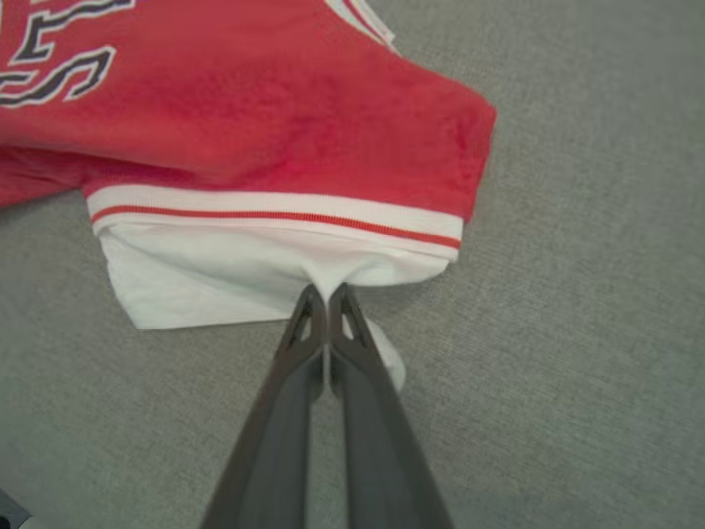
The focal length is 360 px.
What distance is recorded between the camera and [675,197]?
6.40 inches

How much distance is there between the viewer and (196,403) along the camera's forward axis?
0.147 meters

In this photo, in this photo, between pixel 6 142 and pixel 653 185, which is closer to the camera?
pixel 6 142

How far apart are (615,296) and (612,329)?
0.013m

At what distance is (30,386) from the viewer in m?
0.146

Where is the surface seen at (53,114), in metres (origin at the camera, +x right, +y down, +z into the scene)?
(-0.111, -0.056, 0.120)

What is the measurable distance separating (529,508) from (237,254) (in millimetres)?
144

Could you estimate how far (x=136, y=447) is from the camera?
0.470ft

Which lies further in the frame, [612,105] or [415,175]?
[612,105]

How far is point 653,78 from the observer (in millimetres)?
174

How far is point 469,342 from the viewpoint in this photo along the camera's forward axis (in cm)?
15.0

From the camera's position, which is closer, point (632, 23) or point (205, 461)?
point (205, 461)

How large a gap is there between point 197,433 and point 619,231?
0.635ft

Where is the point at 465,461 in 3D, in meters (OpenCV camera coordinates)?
(0.043, 0.076, 0.143)

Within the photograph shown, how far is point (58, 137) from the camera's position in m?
0.120

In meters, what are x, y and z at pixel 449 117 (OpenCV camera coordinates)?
(0.034, -0.052, 0.132)

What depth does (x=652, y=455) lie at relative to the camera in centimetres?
14.3

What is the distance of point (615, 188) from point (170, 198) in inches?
7.26

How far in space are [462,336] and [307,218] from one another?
0.077 m

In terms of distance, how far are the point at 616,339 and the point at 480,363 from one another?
2.10 inches

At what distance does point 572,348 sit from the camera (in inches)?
5.89
